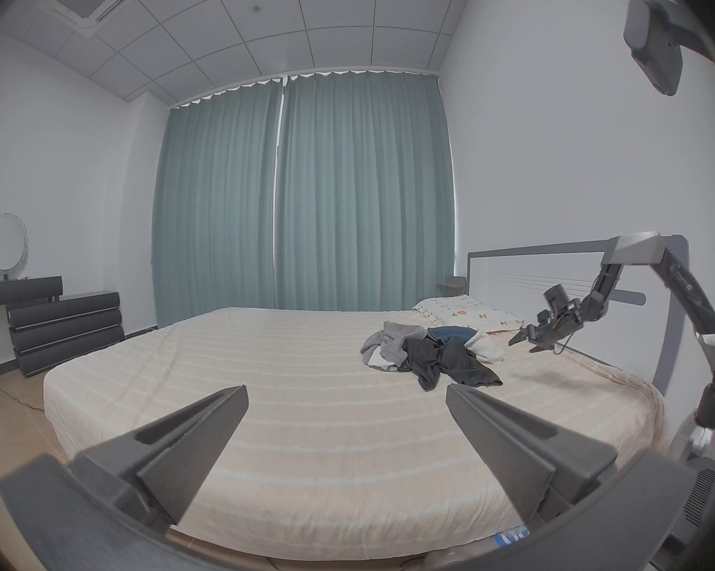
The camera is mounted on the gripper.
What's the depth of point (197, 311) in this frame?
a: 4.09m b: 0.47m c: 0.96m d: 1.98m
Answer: d
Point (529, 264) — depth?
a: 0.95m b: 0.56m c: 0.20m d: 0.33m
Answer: a
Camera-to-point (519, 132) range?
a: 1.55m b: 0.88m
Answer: b
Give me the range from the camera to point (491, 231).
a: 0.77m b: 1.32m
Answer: b
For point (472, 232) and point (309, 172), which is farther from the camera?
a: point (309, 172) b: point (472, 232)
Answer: a
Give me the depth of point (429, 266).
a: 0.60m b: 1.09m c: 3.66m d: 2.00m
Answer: d
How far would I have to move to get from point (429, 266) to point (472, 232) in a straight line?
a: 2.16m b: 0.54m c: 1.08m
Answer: b
